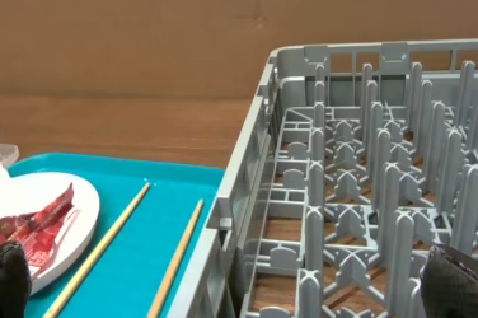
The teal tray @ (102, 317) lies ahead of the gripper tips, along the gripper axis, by 14.1 cm.
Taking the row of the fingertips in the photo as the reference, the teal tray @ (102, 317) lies below it.
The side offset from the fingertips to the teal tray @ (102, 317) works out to 9.1 cm to the left.
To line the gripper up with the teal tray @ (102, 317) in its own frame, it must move 19.2 cm down.
